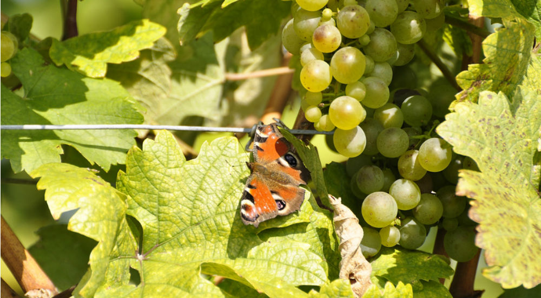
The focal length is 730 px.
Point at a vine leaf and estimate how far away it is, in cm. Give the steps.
Pixel: (105, 47)
Endpoints: (53, 60), (165, 30)
Apparent size = √((165 − 53)² + (60 − 30)²) = 116 px
Real size ≈ 6.4 cm
Depth = focal length × real size / apparent size = 730 × 6.4 / 116 = 40.3 cm
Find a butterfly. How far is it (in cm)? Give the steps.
Pixel: (272, 178)
Endpoints: (266, 219), (278, 124)
Apparent size = √((278 − 266)² + (219 − 124)²) = 96 px
Real size ≈ 4.5 cm
Depth = focal length × real size / apparent size = 730 × 4.5 / 96 = 34.2 cm
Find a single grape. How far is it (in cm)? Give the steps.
Pixel: (346, 112)
Endpoints: (329, 107), (364, 118)
Apparent size = √((364 − 329)² + (118 − 107)²) = 37 px
Real size ≈ 1.6 cm
Depth = focal length × real size / apparent size = 730 × 1.6 / 37 = 31.6 cm
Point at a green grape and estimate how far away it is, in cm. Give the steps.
Pixel: (348, 65)
Endpoints: (341, 82), (354, 47)
Apparent size = √((354 − 341)² + (82 − 47)²) = 37 px
Real size ≈ 1.6 cm
Depth = focal length × real size / apparent size = 730 × 1.6 / 37 = 31.6 cm
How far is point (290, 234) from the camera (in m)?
0.343
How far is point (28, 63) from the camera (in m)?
0.392
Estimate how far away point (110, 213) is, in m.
0.316
